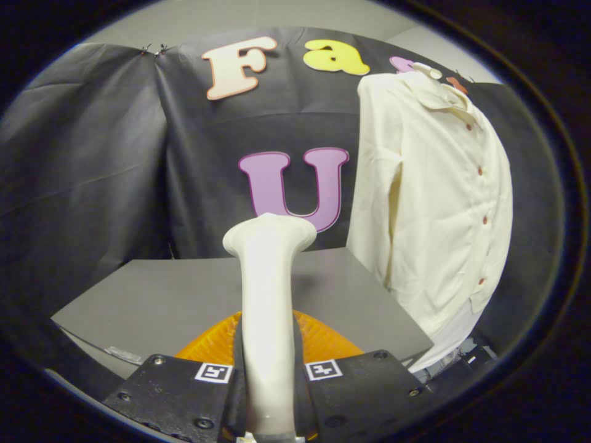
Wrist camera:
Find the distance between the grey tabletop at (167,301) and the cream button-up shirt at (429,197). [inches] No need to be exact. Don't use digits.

fifteen inches

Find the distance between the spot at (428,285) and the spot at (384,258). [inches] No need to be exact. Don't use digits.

four inches

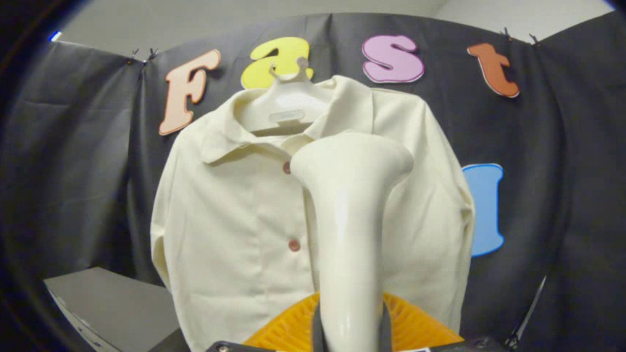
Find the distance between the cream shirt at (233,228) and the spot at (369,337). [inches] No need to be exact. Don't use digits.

nine inches

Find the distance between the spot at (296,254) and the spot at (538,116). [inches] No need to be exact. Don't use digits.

thirty-two inches

